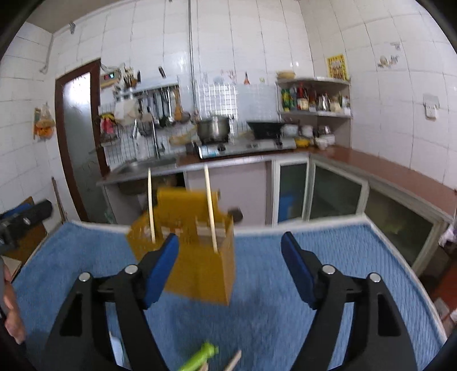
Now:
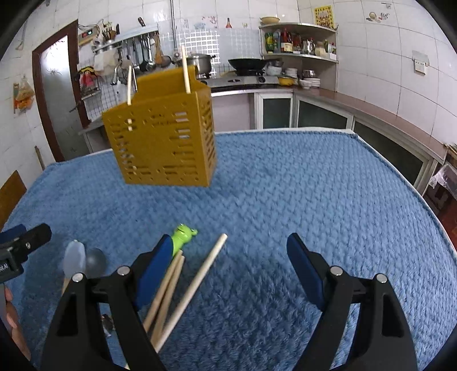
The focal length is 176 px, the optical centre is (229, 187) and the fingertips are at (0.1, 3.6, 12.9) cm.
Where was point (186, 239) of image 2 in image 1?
[210, 355]
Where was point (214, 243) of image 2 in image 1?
[231, 358]
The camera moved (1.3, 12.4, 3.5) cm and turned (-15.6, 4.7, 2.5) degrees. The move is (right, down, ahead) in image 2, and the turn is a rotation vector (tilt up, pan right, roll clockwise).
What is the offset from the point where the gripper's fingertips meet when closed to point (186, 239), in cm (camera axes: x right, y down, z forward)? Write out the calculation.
In image 1: (210, 355)
Lens distortion: too large to triangulate
Depth ~ 17.0 cm
Right of the camera ~ -4.3 cm
Down from the camera ~ 5.3 cm
From the fingertips = (right, down, depth) - fingertips = (-4.3, 5.3, 17.0) - (0.1, 3.6, 12.9) = (-4.4, 1.7, 4.1) cm
Would the fingertips close on that exact spot? no
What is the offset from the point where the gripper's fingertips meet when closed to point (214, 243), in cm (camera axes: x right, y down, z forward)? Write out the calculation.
In image 1: (231, 358)
Lens distortion: too large to triangulate
Depth ~ 17.2 cm
Right of the camera ~ -1.5 cm
Down from the camera ~ 5.7 cm
From the fingertips = (right, down, depth) - fingertips = (-1.5, 5.7, 17.2) - (0.1, 3.6, 12.9) = (-1.6, 2.1, 4.3) cm
Would the fingertips close on that exact spot? no
